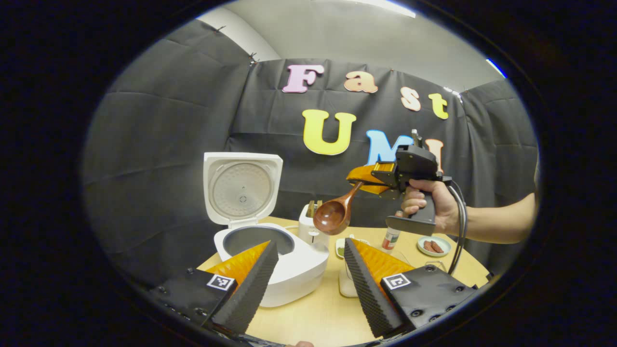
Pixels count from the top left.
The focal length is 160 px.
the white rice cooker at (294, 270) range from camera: 10.9 in
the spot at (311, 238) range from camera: 23.2 in
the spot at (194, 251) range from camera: 27.2 in
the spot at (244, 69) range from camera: 35.4 in
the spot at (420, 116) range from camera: 33.5 in
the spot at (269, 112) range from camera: 38.3 in
